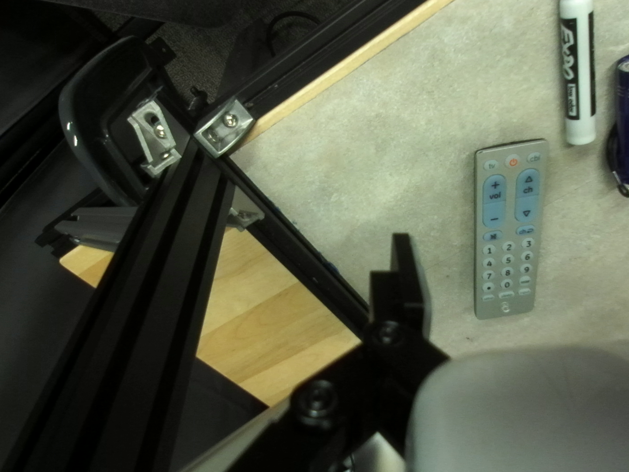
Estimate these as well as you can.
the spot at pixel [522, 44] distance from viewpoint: 27.2 cm
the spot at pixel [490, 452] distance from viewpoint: 6.5 cm
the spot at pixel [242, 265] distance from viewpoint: 36.8 cm
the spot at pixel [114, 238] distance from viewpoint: 31.0 cm
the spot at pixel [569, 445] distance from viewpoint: 6.2 cm
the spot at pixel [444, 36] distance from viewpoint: 26.9 cm
